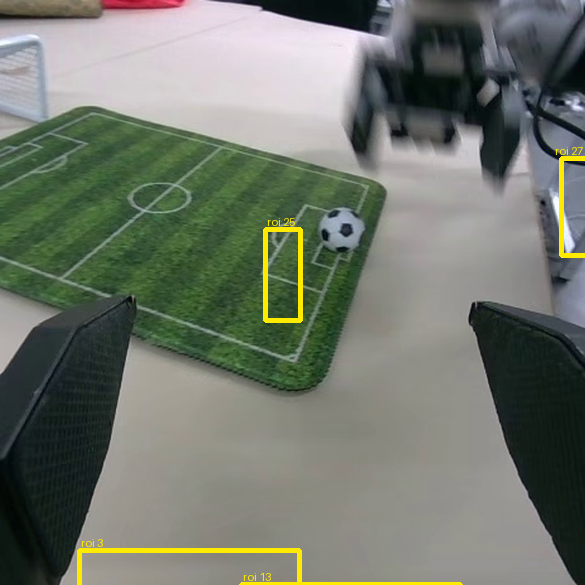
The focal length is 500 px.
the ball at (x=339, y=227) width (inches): 0.8
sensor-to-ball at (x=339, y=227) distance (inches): 9.6
